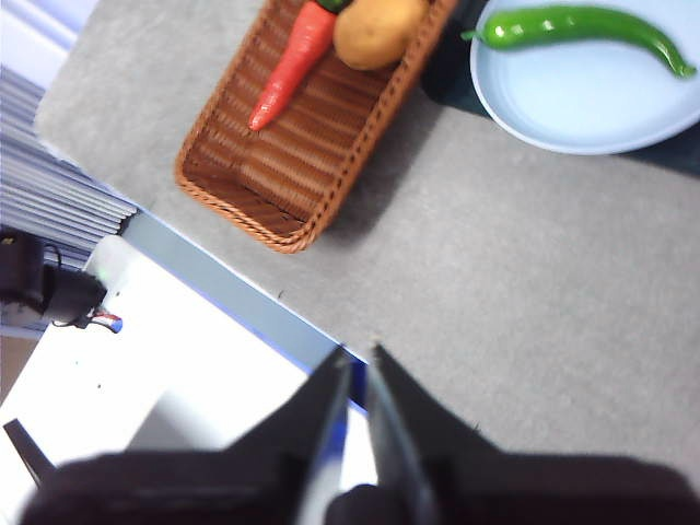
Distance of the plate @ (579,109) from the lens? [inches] The distance between the lens and the plate @ (579,109) is 15.5 in.
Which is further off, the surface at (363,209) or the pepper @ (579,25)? Of the two, the surface at (363,209) and the pepper @ (579,25), the farther is the surface at (363,209).
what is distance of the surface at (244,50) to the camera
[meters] Measured from the camera, the surface at (244,50) is 0.495 m away.
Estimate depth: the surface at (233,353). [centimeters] From the viewpoint of this photo, the surface at (233,353) is 48.1 cm away.
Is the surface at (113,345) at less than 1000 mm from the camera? Yes
